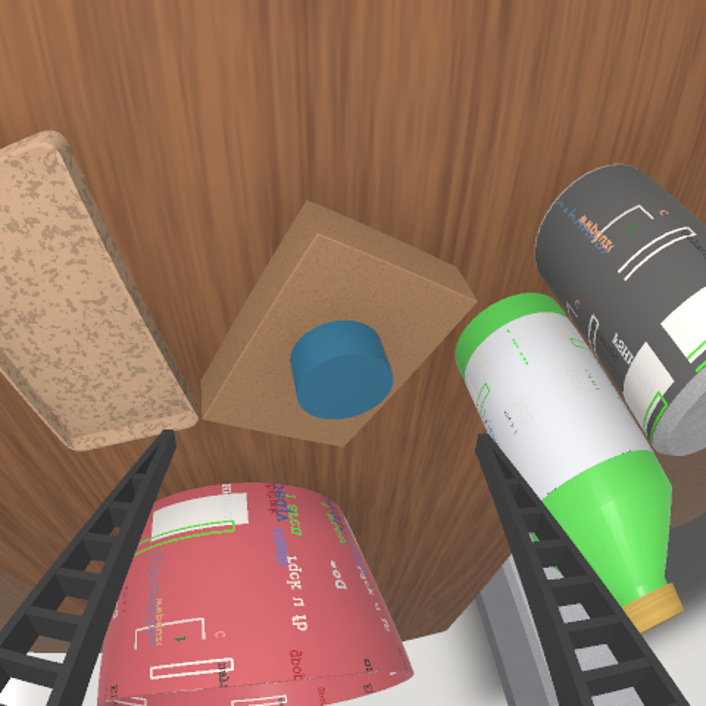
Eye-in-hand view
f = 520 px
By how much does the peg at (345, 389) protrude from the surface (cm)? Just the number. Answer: 1.9
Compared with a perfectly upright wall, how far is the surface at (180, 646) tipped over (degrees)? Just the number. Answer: 8
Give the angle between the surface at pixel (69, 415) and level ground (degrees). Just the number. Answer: 1
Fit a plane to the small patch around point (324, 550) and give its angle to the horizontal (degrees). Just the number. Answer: 79
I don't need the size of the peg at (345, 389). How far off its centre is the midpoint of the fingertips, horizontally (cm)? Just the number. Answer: 1.7
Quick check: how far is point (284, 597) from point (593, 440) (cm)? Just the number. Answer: 17.8
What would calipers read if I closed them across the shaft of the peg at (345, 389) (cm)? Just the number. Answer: 3.9
